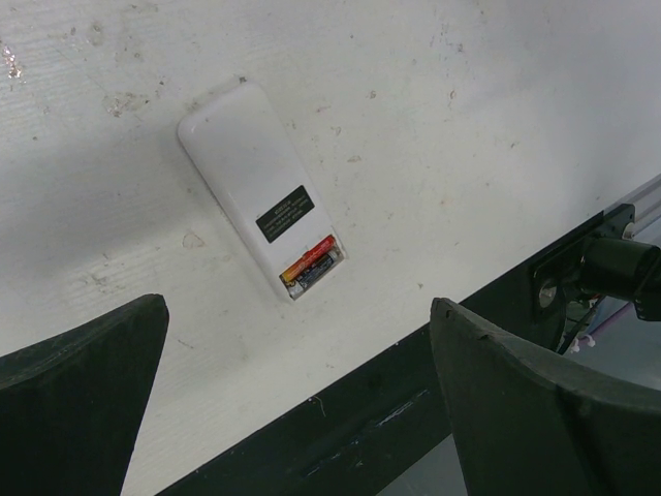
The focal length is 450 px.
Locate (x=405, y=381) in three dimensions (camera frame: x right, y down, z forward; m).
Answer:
(0.064, 0.115, 0.387)

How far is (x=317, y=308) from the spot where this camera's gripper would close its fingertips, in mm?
170

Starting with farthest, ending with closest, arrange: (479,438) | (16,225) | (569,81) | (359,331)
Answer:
(569,81) > (359,331) > (16,225) > (479,438)

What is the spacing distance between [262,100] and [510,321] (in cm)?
34.5

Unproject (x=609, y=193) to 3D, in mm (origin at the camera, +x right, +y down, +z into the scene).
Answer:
(317, -61, 517)

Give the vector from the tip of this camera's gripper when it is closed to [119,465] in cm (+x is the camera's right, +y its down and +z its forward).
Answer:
(-4.3, 3.7, -3.8)

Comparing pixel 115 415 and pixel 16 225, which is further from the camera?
pixel 16 225

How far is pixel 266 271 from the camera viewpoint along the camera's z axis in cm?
27.2

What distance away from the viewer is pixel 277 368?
0.308 metres

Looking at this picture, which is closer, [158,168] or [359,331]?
[158,168]

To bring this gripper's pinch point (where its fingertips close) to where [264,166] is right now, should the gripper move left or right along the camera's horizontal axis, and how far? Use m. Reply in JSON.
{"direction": "left", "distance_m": 0.026}

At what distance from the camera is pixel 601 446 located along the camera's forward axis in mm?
61

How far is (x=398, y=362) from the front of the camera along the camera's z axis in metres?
0.376

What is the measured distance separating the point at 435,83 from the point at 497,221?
0.145 meters

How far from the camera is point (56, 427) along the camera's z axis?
8.3cm

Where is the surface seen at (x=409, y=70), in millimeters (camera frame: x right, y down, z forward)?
(55, -125, 319)

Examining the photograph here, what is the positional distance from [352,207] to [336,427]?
17.4cm

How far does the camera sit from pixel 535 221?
0.445 meters

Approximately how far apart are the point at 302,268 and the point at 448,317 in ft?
0.541

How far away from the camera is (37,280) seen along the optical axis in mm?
214

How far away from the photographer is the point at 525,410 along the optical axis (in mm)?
83

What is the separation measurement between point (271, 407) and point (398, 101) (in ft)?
0.765

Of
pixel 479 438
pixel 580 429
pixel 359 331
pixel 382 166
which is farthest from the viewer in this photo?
pixel 359 331

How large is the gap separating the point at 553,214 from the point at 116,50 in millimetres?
417

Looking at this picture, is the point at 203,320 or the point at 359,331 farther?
the point at 359,331

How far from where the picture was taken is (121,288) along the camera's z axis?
0.782 ft

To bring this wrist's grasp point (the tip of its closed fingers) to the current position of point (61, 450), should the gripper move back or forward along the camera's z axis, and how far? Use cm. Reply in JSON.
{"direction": "back", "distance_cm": 6.4}
